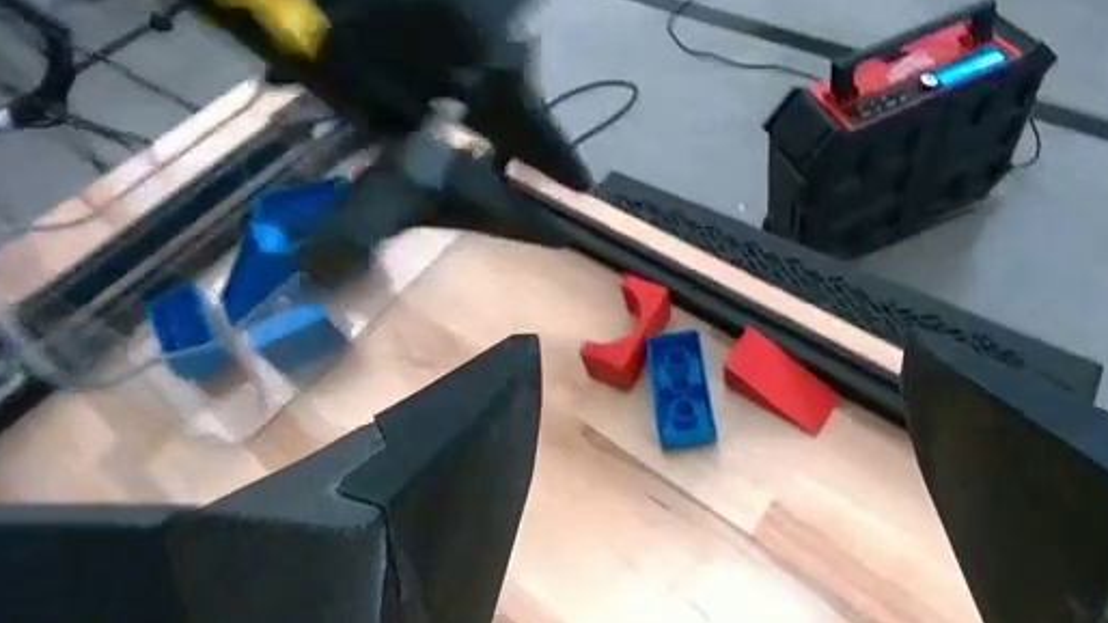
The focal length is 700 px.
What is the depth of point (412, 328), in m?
0.462
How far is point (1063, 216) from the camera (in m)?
1.496
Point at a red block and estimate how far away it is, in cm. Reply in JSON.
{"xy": [766, 374], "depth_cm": 39.6}
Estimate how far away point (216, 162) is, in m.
0.564
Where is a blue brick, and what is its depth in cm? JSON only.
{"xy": [296, 339], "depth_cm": 43.1}
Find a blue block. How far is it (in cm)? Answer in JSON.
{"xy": [684, 417], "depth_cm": 39.0}
